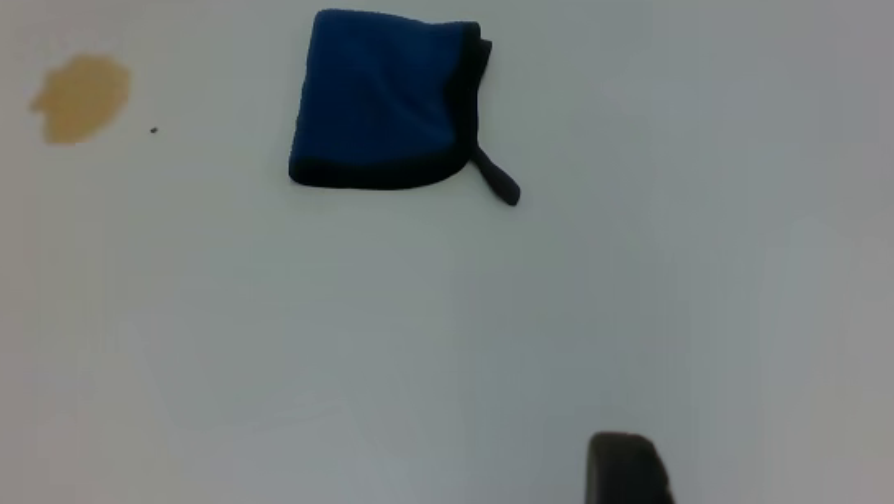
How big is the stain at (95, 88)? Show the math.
Actual size: about 5.8 cm
Opposite edges: (43, 121), (127, 69)
Size in pixels = sqrt((127 - 43)^2 + (121 - 69)^2) = 99 px
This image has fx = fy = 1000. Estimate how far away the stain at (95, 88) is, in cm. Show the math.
Depth = focal length * actual size / size in pixels = 1000 * 5.8 / 99 = 58.6 cm
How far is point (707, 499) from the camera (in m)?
0.470
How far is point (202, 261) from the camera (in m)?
0.540
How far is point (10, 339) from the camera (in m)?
0.516
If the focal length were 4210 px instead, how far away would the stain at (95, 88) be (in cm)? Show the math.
Depth = focal length * actual size / size in pixels = 4210 * 5.8 / 99 = 246.6 cm
